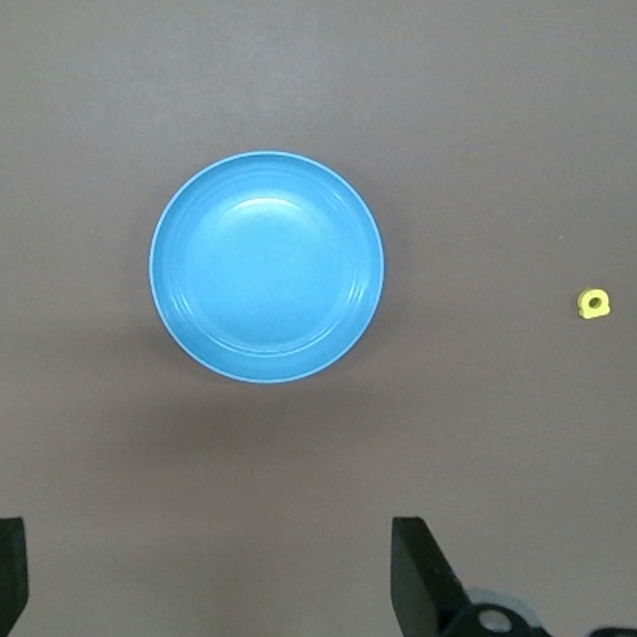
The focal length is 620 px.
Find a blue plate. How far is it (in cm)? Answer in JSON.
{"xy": [268, 268], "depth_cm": 54.1}
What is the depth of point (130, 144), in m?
0.53
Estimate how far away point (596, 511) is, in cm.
58.8
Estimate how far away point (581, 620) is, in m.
0.61
